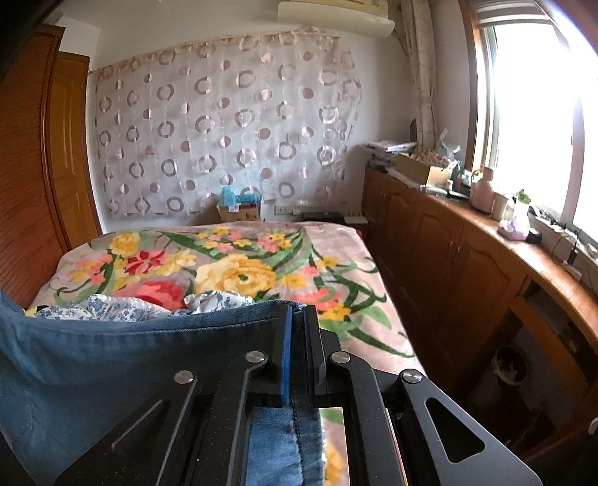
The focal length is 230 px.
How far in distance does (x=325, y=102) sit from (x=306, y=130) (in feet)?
0.874

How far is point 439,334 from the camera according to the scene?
1.019 meters

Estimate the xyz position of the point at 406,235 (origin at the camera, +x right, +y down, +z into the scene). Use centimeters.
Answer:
(66.3, -12.8, 132.4)

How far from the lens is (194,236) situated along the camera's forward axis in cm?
100.6

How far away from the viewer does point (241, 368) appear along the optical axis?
72 mm

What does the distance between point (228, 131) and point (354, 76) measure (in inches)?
41.31

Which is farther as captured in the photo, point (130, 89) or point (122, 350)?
point (130, 89)

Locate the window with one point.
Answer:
(531, 123)

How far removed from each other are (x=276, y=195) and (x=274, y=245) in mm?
894

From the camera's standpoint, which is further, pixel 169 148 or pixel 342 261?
pixel 169 148

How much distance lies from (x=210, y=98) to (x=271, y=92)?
439 millimetres

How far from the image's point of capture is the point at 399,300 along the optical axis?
4.594 ft

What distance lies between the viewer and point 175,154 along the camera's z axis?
145.0 centimetres

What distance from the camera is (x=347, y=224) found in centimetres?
173.4

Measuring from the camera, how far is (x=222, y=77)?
1229 mm

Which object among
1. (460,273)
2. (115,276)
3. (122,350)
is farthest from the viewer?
(460,273)

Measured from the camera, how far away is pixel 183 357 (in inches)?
5.83

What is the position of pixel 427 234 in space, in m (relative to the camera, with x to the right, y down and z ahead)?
(0.706, -0.118, 1.130)
